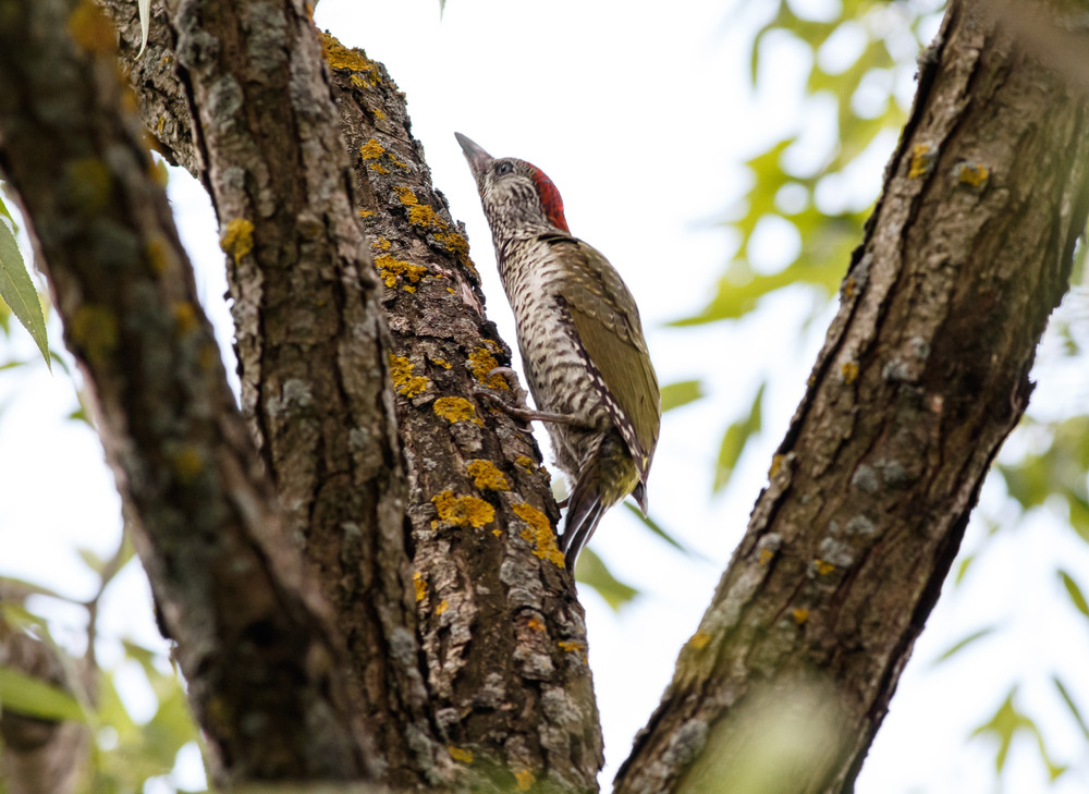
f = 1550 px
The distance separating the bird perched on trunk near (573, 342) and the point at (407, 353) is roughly 9.8 inches.
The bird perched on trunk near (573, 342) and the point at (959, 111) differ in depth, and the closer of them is the point at (959, 111).
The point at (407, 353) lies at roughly 32.5 inches from the camera.
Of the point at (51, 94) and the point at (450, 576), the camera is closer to the point at (51, 94).
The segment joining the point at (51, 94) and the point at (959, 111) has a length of 14.1 inches.
